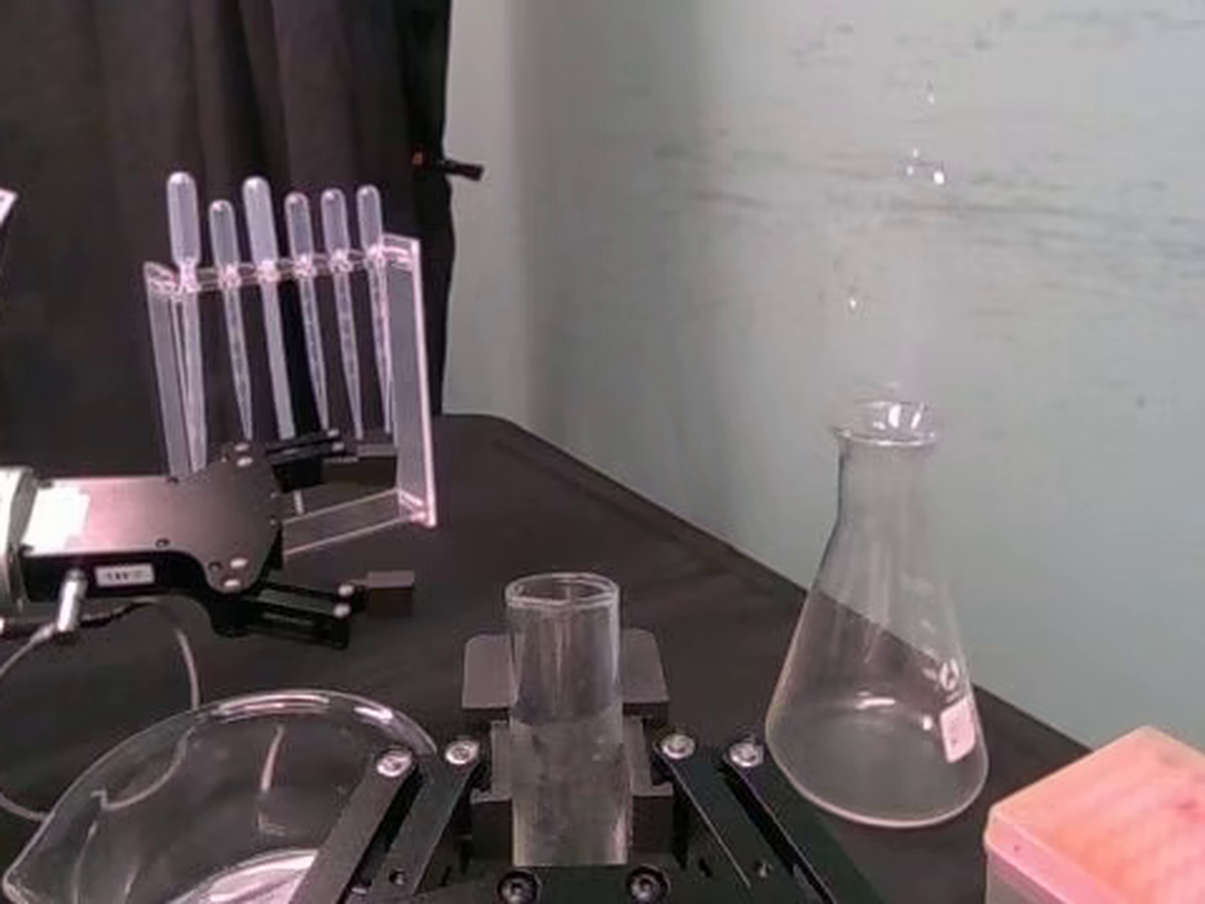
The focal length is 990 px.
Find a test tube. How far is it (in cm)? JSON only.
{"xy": [563, 701], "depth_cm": 14.4}
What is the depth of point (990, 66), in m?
0.676
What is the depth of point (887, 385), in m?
0.805
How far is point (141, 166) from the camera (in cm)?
111.3
